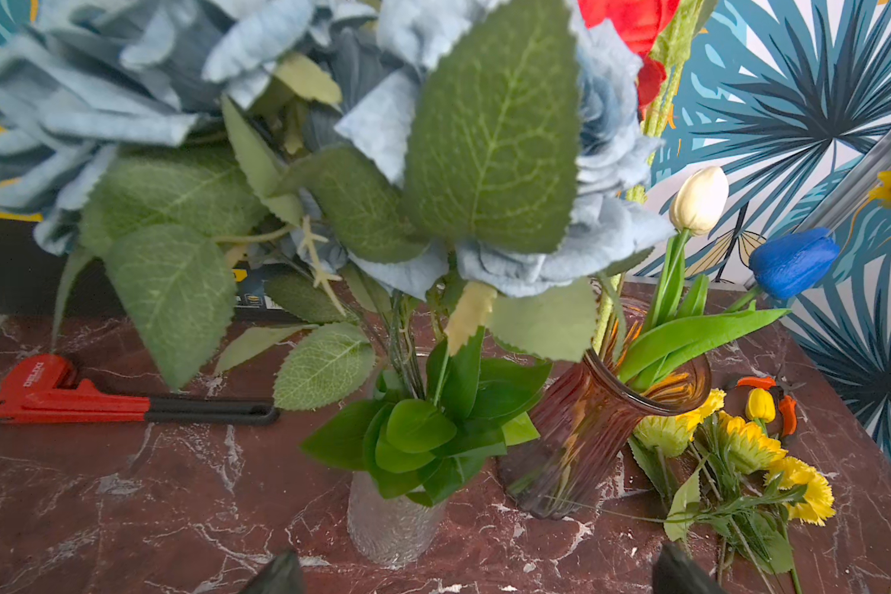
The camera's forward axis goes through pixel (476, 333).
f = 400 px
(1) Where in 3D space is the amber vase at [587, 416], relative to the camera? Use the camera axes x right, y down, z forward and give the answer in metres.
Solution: 0.084, 0.057, 0.306
